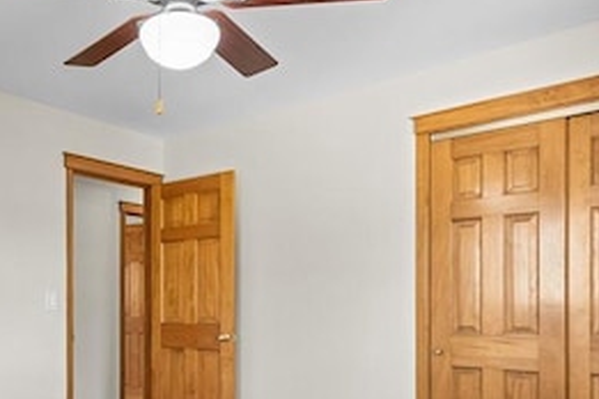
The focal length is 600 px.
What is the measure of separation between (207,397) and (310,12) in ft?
8.72

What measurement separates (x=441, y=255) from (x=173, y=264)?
1981mm

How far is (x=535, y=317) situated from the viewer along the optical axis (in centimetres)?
338

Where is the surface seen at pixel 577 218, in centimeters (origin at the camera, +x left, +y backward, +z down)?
(-130, -338, 14)

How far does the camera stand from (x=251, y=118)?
4.53 meters

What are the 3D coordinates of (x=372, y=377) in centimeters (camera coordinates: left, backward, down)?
(-42, -374, 111)

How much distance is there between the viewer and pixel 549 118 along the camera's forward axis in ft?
11.7

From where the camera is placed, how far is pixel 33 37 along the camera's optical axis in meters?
3.00

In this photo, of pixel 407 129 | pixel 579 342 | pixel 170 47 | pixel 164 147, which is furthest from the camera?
pixel 164 147

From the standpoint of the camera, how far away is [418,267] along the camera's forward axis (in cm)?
369

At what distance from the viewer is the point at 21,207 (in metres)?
3.71

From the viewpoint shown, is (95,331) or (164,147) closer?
(164,147)

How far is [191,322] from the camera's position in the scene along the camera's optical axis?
440 centimetres

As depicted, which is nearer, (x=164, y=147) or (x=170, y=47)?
(x=170, y=47)

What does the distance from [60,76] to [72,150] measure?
758mm

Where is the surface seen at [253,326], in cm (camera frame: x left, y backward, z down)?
(35, -426, 92)

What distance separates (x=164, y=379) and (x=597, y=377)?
2804 millimetres

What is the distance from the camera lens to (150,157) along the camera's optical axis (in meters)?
4.81

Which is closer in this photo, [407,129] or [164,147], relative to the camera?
[407,129]

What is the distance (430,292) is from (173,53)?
2223mm

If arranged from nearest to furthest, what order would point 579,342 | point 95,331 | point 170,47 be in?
point 170,47
point 579,342
point 95,331

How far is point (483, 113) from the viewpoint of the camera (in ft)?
12.1

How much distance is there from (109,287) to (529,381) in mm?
4289
